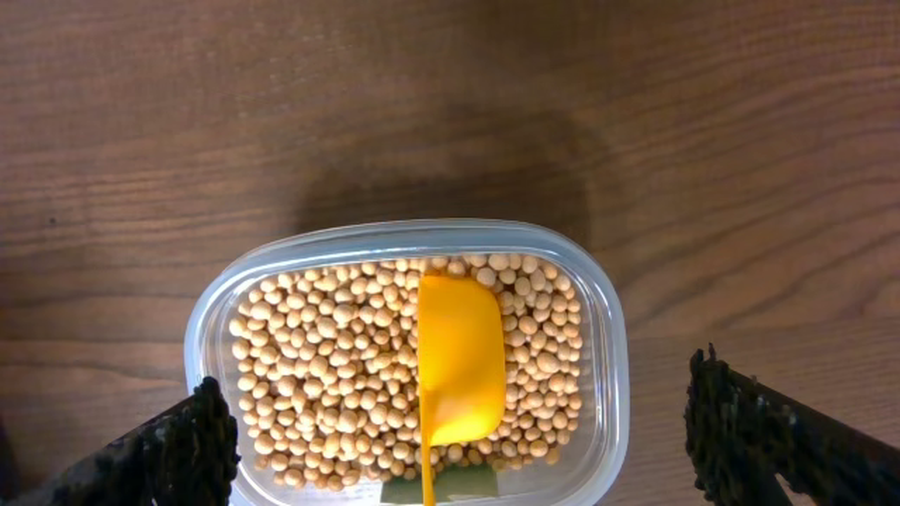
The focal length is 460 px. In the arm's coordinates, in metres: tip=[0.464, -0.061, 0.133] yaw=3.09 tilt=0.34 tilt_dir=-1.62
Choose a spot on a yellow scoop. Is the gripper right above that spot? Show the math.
Yellow scoop: at (460, 353)
Where the gripper would land: (446, 330)
Offset right in the image ≈ 0.005 m
Offset up in the image ≈ -0.008 m
Image right, in the arm's axes = (cos(yaw), sin(yaw)) = (cos(3.09), sin(3.09)) = (-0.999, 0.052)
Image up, in the arm's axes = (-sin(yaw), cos(yaw)) = (-0.052, -0.999)
Move = offset right × image right + offset up × image up = 0.005 × (-0.999, 0.052) + (-0.008) × (-0.052, -0.999) = (-0.005, 0.008) m
New position = tip + move = (0.464, -0.061) + (-0.005, 0.008) = (0.459, -0.053) m
Length of the move = √((-0.005)² + 0.008²) = 0.009 m
Lined up (within 0.02 m)? 0.009 < 0.02, so yes
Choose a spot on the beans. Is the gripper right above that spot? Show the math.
Beans: at (339, 367)
Where the gripper would land: (446, 330)
Offset right in the image ≈ -0.042 m
Offset up in the image ≈ -0.019 m
Image right, in the arm's axes = (cos(yaw), sin(yaw)) = (cos(3.09), sin(3.09)) = (-0.999, 0.052)
Image up, in the arm's axes = (-sin(yaw), cos(yaw)) = (-0.052, -0.999)
Move = offset right × image right + offset up × image up = -0.042 × (-0.999, 0.052) + (-0.019) × (-0.052, -0.999) = (0.043, 0.017) m
New position = tip + move = (0.464, -0.061) + (0.043, 0.017) = (0.507, -0.044) m
Length of the move = √(0.043² + 0.017²) = 0.046 m
Lined up (within 0.02 m)? 0.046 ≥ 0.02, so no
